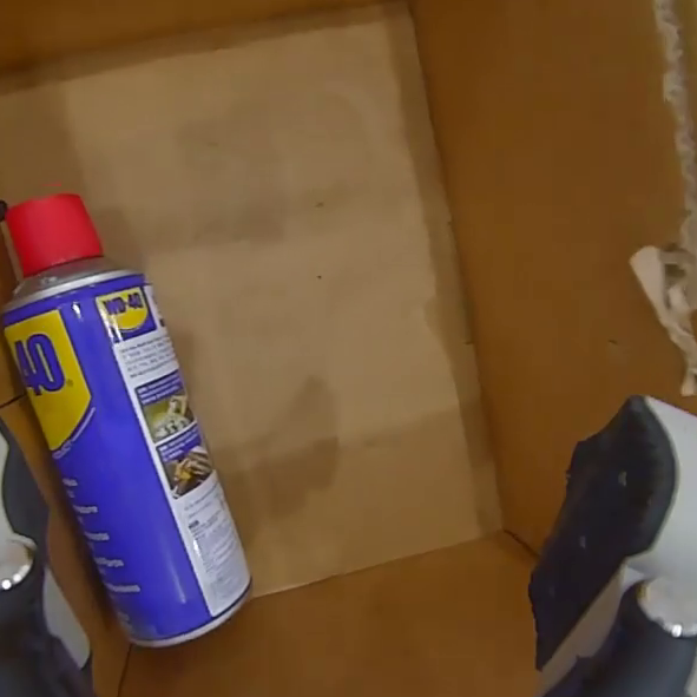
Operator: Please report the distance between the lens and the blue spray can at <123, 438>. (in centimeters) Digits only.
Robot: 22.5
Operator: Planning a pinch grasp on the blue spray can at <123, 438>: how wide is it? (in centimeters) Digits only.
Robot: 6.0
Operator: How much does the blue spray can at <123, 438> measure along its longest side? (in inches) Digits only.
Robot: 7.6
